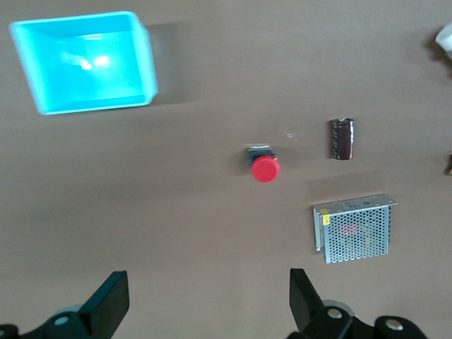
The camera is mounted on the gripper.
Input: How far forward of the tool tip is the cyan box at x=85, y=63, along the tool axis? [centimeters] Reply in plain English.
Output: Moving straight along its axis, the tool tip reaches the level of the cyan box at x=85, y=63 after 25.3cm.
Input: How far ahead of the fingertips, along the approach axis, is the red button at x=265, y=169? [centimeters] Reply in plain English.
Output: The along-axis distance from the fingertips to the red button at x=265, y=169 works out to 22.0cm.
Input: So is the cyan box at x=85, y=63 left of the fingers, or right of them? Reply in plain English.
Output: To reach the cyan box at x=85, y=63, the hand has to go left.
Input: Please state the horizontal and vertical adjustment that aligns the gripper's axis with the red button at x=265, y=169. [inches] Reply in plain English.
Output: The in-plane displacement from the gripper axis to the red button at x=265, y=169 amounts to 2.4in to the right and 1.8in up.
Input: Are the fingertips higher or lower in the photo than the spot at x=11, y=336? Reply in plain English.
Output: The fingertips are higher in the photo.
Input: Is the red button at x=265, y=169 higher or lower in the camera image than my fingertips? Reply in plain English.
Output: The red button at x=265, y=169 is higher in the camera image.
